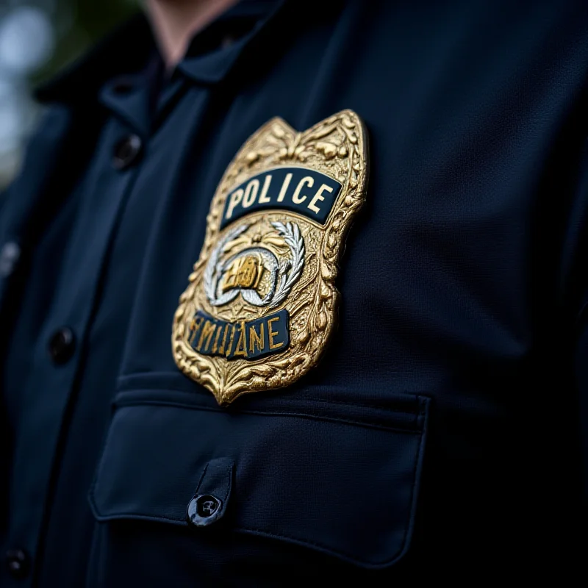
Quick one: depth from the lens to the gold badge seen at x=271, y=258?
9.3 inches
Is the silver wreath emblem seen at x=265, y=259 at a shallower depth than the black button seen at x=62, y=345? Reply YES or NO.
YES
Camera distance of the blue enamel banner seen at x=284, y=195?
9.5 inches
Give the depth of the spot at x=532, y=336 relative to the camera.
8.3 inches
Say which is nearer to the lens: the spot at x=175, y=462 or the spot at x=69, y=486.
The spot at x=175, y=462
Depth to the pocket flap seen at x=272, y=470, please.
8.8 inches
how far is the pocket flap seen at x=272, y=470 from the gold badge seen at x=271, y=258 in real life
2.2 inches
